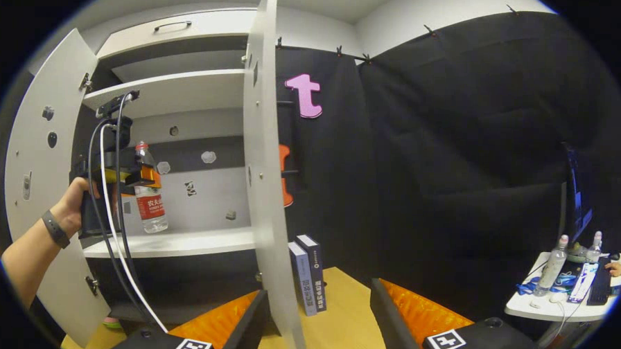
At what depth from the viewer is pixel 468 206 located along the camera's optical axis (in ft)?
2.65

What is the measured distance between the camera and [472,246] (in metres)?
0.77

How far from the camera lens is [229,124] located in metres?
0.80

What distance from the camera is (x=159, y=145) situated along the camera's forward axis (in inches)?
27.36

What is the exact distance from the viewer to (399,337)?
66 mm

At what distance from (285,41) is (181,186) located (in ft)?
3.99

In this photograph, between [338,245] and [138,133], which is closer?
[138,133]

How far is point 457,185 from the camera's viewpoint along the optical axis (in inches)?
33.88

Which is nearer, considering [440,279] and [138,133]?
[138,133]

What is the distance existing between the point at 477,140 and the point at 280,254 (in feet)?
3.17

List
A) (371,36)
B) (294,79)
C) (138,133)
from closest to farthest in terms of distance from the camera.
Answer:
(138,133) → (294,79) → (371,36)

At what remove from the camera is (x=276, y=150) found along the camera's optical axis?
9.83 inches

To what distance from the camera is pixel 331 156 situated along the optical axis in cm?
119.1

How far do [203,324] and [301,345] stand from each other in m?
0.28

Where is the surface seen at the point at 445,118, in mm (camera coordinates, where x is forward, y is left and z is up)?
(889, -638, 319)

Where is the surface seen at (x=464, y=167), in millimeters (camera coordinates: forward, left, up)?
(829, -697, 56)

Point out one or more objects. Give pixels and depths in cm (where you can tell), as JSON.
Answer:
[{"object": "small white table", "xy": [552, 307]}, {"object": "white wall strip", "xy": [444, 5]}, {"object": "black cloth wall", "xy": [464, 147], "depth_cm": 81.8}]

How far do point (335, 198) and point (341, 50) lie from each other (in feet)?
3.96
